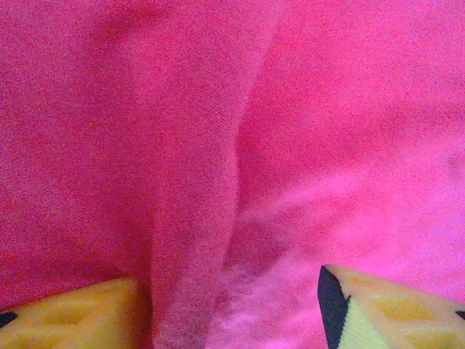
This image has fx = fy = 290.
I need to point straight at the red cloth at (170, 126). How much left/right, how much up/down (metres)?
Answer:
Jog 0.017 m to the left and 0.051 m up.
